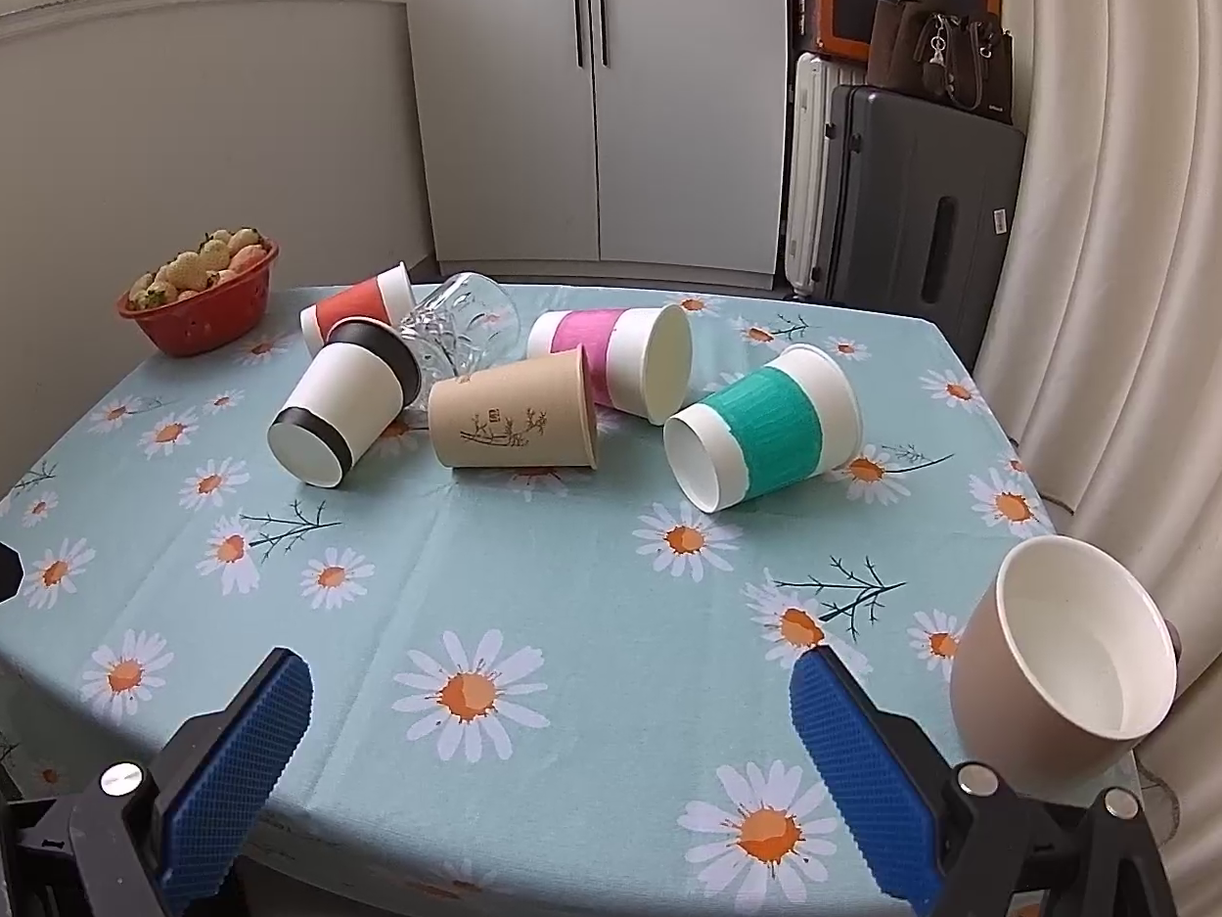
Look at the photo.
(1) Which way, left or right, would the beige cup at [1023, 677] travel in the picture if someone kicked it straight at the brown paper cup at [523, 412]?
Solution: Left
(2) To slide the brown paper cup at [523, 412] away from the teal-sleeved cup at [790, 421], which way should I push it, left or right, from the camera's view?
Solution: Left
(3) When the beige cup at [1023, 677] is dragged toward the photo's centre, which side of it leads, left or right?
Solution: Left
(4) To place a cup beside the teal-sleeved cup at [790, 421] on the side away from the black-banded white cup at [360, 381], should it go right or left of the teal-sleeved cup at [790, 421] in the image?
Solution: Right
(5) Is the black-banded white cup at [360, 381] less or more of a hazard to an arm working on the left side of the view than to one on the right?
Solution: More
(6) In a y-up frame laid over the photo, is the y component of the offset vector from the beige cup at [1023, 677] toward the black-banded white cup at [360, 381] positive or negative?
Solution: Positive
